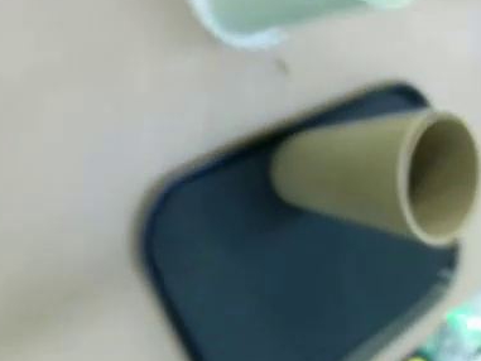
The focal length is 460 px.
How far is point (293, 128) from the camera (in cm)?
38.9
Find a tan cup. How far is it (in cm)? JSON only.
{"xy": [400, 176], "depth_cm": 25.9}
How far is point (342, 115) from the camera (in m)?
0.412
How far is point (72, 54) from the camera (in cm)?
29.4
